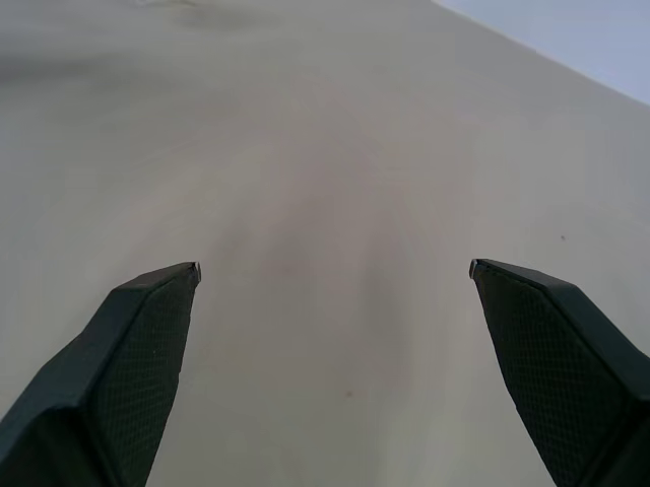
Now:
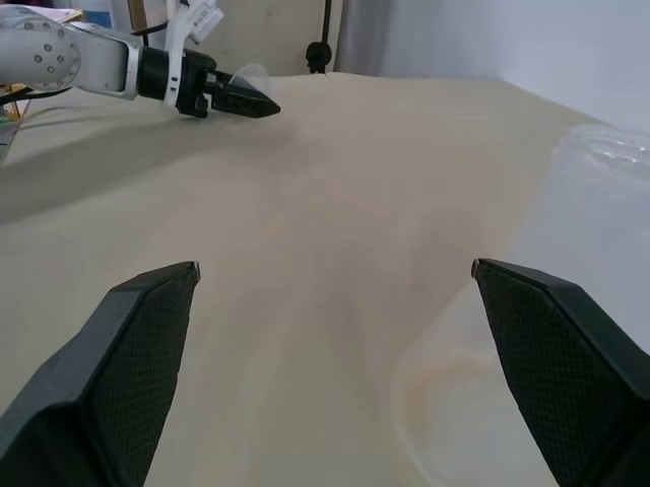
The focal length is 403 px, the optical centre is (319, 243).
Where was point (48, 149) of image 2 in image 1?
out of view
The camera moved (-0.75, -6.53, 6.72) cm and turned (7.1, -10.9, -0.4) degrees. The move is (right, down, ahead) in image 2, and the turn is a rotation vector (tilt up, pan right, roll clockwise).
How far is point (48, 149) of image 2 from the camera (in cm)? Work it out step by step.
Same point in image 1: out of view, so can't triangulate
Estimated depth ≈ 39.0 cm
